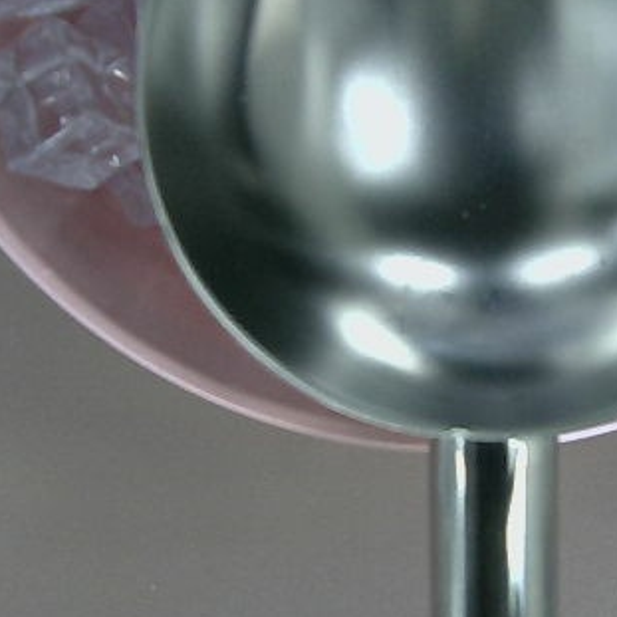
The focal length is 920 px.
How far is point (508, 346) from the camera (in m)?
0.119
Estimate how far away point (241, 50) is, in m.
0.123
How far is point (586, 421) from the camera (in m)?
0.119
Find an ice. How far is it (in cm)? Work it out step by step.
Location: (78, 129)
Edges: (38, 20), (91, 187)
Size in pixels = √((91 − 38)² + (187 − 20)²) = 175 px
Physical size ≈ 3.4 cm
Distance from the camera = focal length × physical size ÷ size in pixels = 920 × 3.4 ÷ 175 = 17.9 cm
